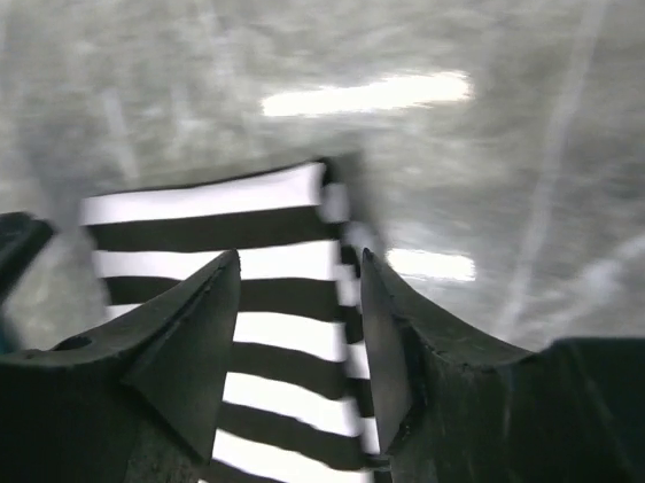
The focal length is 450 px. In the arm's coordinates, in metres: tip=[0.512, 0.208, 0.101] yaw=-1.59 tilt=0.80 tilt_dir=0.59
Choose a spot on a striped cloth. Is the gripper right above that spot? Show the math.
Striped cloth: at (296, 419)
Spot straight below the gripper: (388, 209)
Gap right in the image ≈ -0.035 m
Gap up in the image ≈ -0.114 m
Image right, in the arm's axes = (cos(yaw), sin(yaw)) = (cos(-1.59), sin(-1.59)) = (-0.019, -1.000)
Image up, in the arm's axes = (-sin(yaw), cos(yaw)) = (1.000, -0.019)
Move = gap right × image right + gap up × image up = -0.035 × (-0.019, -1.000) + (-0.114) × (1.000, -0.019) = (-0.113, 0.037) m
Target = tip + move = (0.512, 0.208) + (-0.113, 0.037) = (0.399, 0.245) m
Distance to move = √((-0.113)² + 0.037²) = 0.119 m
Lined up (within 0.02 m)? 0.119 ≥ 0.02, so no
